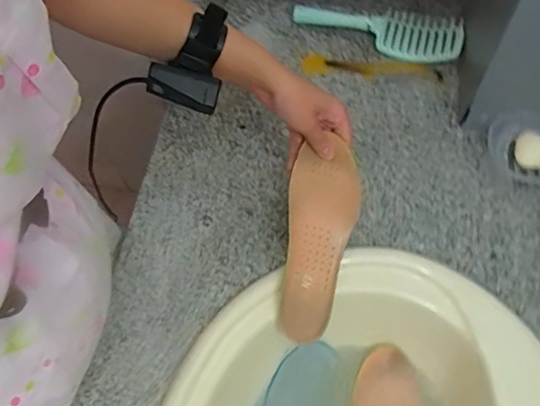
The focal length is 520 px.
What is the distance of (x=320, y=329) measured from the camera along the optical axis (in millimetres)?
585

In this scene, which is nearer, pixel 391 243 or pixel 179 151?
pixel 391 243

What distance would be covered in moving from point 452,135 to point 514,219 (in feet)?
0.455

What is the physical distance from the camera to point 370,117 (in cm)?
72.7

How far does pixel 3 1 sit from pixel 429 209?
0.528m

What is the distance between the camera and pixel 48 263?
1.345 feet

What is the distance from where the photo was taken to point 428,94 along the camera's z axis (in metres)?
0.743

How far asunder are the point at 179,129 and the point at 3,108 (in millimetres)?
436

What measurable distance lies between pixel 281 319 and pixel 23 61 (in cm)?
39.3

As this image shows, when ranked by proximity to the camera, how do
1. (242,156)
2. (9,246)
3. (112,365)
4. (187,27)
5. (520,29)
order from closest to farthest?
(9,246)
(187,27)
(112,365)
(242,156)
(520,29)

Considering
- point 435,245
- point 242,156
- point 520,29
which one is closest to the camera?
point 435,245

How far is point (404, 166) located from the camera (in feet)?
2.257

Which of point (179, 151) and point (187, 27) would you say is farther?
point (179, 151)

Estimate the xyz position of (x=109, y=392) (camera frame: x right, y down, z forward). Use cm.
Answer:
(-17.1, 20.1, 55.9)

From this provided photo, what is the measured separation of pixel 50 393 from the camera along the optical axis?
16.94 inches

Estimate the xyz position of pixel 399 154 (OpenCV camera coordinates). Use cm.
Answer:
(17.2, -6.4, 69.6)

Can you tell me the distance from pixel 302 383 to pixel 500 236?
300mm

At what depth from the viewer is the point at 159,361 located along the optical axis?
57.3 centimetres

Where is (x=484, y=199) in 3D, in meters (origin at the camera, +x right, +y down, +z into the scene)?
(0.271, -0.004, 0.664)

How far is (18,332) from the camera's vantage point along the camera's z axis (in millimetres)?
386

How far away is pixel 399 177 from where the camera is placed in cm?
68.0

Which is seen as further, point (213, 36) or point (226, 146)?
point (226, 146)

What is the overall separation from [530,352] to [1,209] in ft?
1.732
